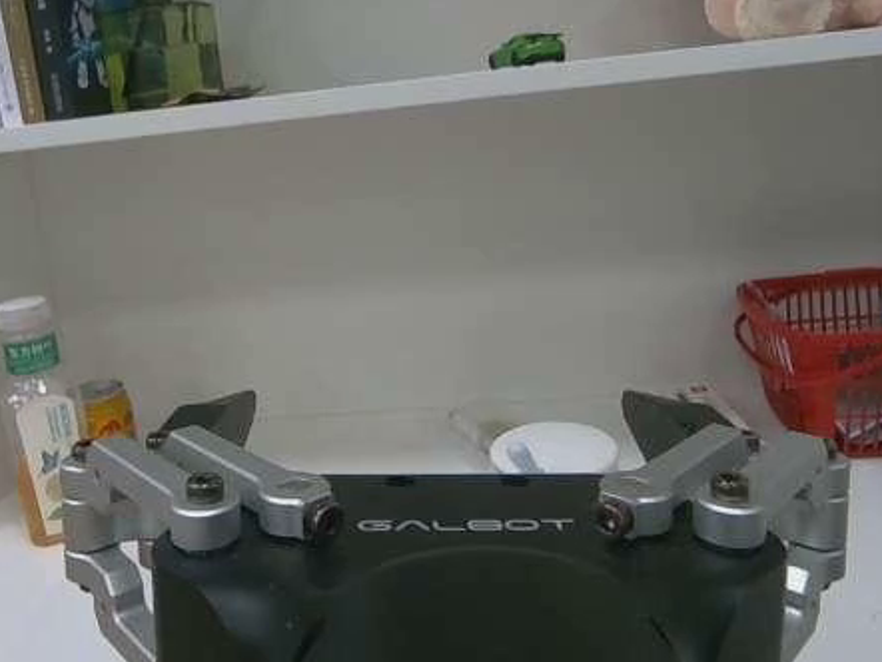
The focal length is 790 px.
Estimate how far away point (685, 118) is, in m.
0.764
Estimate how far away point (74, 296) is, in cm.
86.3
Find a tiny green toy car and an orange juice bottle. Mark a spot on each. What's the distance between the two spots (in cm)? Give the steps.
Tiny green toy car: pixel (537, 46), depth: about 57.4 cm
Orange juice bottle: pixel (40, 413), depth: about 63.3 cm
Difference across the image: about 48.3 cm
Depth difference = 63.3 - 57.4 = 5.9 cm
Straight-line distance = sqrt(difference across the image^2 + depth difference^2) = sqrt(48.3^2 + 5.9^2) = 48.7 cm
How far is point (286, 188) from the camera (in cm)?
81.5
